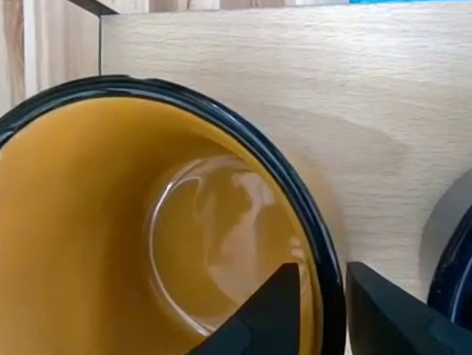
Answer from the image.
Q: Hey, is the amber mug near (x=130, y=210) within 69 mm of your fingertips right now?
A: no
